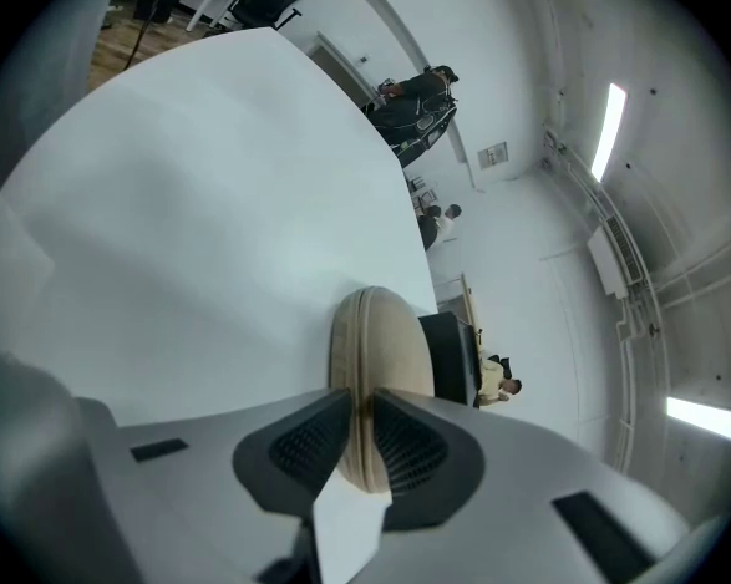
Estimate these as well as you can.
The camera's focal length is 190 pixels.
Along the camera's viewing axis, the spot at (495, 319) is 2611 millimetres out.
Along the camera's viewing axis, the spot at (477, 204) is 3103 millimetres out.
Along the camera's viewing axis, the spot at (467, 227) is 3153 millimetres out.
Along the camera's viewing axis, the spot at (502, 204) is 2814 millimetres out.
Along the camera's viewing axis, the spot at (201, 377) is 68 millimetres out.
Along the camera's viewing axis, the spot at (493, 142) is 2209 millimetres out.
